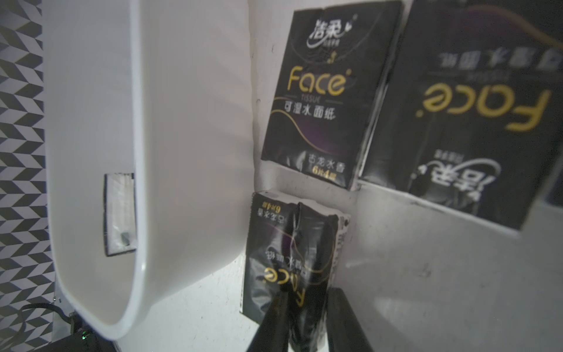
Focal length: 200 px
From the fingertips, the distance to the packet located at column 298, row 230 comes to 35 mm.
